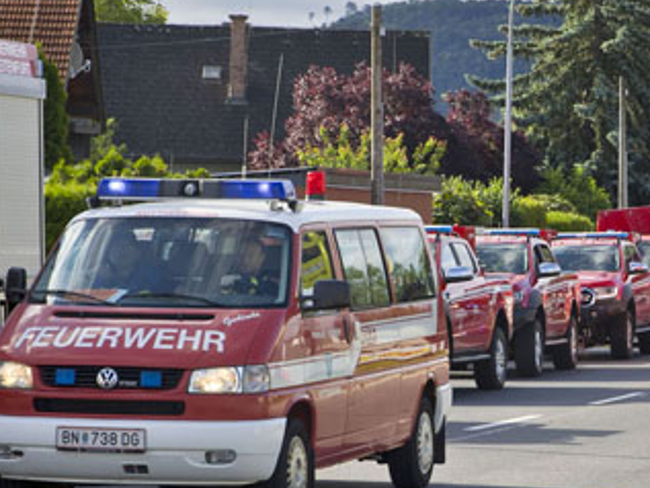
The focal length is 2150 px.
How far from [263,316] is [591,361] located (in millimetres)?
21811

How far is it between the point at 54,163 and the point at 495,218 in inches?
763

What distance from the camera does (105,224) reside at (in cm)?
1320

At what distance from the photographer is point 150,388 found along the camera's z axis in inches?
475

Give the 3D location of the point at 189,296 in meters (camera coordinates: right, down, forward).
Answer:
(-0.80, 0.31, 12.65)

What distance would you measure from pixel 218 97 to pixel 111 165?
44.9m

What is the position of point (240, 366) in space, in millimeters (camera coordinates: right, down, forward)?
(-471, 683, 12062)

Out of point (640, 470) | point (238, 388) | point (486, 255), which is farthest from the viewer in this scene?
point (486, 255)

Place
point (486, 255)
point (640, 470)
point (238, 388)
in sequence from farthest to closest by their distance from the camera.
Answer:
point (486, 255)
point (640, 470)
point (238, 388)

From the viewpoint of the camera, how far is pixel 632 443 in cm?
1851

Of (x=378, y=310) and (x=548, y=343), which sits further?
(x=548, y=343)

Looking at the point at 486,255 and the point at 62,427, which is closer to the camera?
the point at 62,427

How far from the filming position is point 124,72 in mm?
78504

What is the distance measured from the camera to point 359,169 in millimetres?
52930

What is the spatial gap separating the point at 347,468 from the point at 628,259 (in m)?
18.8

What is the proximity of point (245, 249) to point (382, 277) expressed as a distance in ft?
5.52

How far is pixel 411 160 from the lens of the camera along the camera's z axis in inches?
2559

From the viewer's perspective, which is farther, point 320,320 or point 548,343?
point 548,343

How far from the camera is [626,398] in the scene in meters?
24.5

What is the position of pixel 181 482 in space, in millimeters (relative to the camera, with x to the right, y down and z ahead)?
(-808, 1342, 12122)

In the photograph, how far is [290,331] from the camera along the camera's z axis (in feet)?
41.1

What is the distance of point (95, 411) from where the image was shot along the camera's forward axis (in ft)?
39.8

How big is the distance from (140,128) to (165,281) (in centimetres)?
6512
